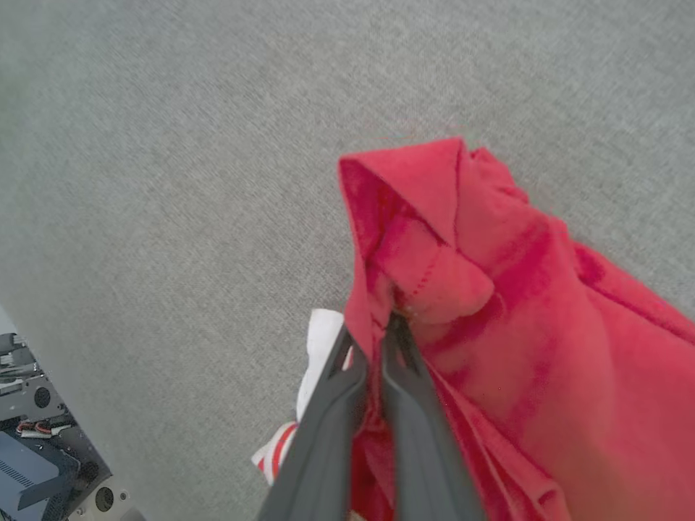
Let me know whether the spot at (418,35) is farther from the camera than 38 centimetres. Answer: Nope
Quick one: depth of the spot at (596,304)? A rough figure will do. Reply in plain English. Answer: The depth of the spot at (596,304) is 12 centimetres.
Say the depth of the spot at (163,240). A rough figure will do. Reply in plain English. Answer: Relative to the camera, the spot at (163,240) sits at a depth of 17 centimetres.
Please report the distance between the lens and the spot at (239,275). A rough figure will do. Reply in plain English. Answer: The camera sees the spot at (239,275) at a depth of 16 centimetres.
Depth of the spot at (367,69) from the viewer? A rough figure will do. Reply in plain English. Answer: From the lens, the spot at (367,69) is about 15 centimetres away.
